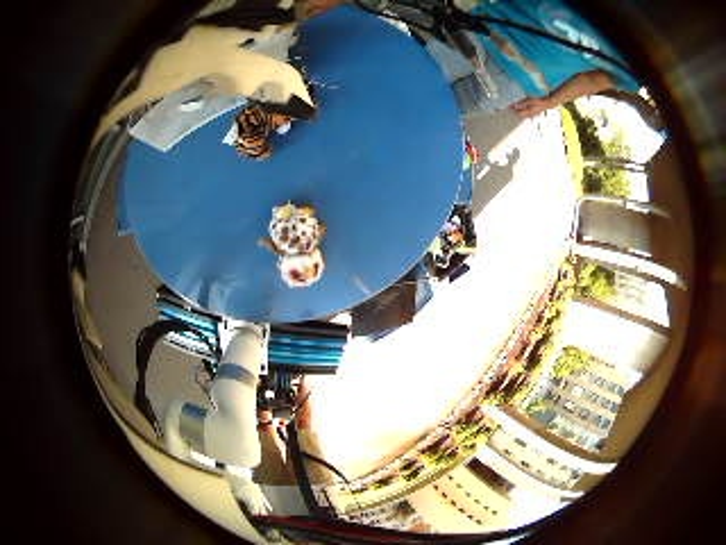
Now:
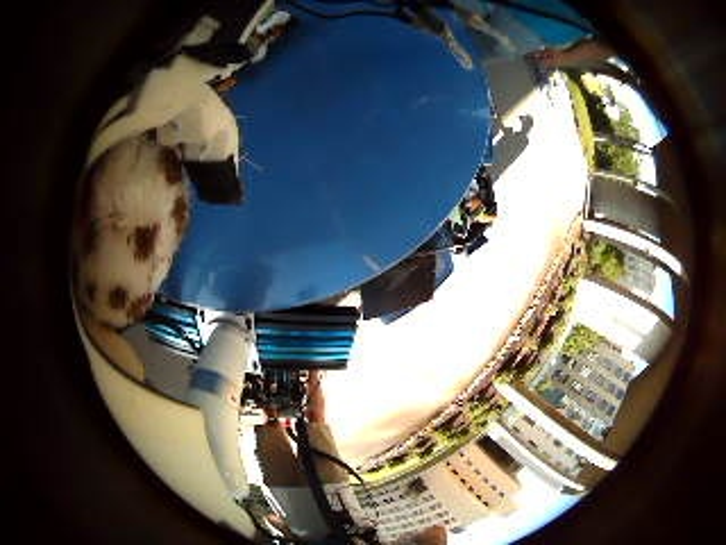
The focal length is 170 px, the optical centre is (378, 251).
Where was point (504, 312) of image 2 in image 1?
[491, 335]
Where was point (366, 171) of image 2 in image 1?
[359, 229]
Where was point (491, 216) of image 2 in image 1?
[471, 248]
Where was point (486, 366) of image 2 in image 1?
[473, 389]
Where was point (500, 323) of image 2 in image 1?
[487, 345]
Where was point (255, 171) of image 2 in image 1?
hidden
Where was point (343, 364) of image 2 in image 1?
[334, 371]
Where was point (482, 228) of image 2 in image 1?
[462, 258]
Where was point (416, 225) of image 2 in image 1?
[393, 266]
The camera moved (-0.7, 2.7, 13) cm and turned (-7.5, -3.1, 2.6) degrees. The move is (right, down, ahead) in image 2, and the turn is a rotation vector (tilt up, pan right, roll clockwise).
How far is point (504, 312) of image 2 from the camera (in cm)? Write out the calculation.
Same point in image 1: (491, 335)
Lens distortion: too large to triangulate
Depth by eye ≈ 234.4 cm
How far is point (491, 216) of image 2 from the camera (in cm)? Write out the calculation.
Same point in image 1: (471, 248)
Lens distortion: too large to triangulate
Depth by eye ≈ 104.8 cm
